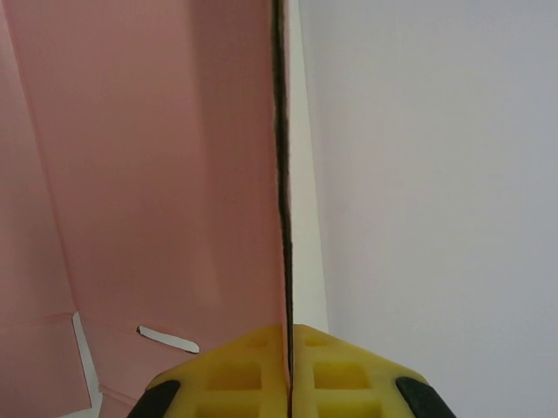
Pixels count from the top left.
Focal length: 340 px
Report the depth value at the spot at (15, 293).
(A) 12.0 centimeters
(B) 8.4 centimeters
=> A
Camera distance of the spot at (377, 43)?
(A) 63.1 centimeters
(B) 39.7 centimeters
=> B
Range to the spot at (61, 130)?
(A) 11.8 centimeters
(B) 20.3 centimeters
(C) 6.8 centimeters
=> A
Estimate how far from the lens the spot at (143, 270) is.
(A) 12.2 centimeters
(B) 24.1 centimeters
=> A
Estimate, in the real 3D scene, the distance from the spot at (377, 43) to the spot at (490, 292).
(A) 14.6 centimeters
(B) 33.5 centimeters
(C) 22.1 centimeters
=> B
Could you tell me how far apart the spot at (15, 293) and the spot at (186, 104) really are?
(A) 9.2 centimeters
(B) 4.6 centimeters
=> A
